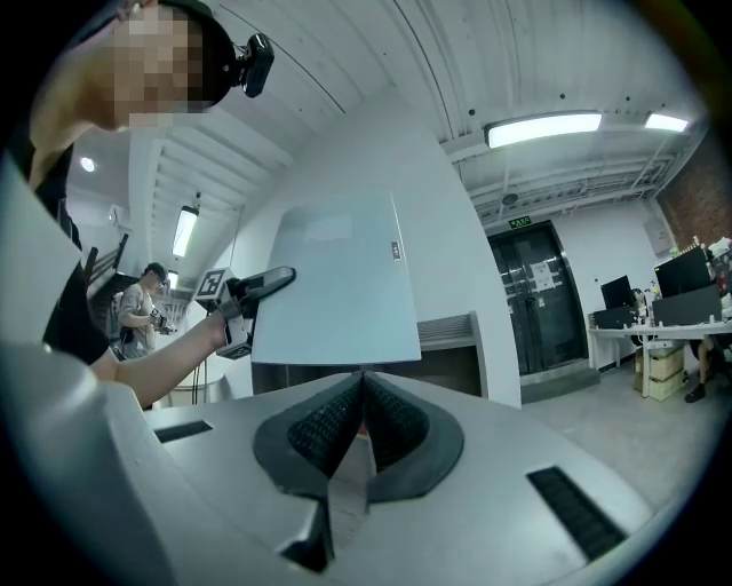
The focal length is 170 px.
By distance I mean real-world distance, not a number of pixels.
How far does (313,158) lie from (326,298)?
49.19 inches

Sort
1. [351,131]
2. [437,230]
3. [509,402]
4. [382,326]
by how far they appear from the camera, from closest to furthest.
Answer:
[382,326]
[509,402]
[437,230]
[351,131]

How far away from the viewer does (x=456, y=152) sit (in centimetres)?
120.4

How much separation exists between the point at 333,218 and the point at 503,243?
3385 millimetres

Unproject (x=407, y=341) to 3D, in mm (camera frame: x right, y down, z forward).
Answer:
(51, 64, 206)

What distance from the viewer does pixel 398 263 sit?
25.6 centimetres

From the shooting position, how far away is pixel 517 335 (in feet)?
7.45

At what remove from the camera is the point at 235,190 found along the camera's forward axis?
1502 mm

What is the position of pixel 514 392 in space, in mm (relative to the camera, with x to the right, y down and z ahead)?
(355, 246, 304)

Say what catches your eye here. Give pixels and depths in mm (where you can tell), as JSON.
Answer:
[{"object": "dark door", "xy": [539, 298]}, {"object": "panel", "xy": [333, 285], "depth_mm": 256}]

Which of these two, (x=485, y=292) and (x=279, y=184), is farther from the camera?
(x=279, y=184)

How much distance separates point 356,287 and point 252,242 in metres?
1.45

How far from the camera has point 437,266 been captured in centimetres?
46.9

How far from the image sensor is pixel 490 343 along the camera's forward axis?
36.0 centimetres

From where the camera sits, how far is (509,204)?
1728 mm

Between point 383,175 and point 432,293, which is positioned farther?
point 383,175

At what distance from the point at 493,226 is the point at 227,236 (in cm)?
388.7

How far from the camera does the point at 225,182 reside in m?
1.37
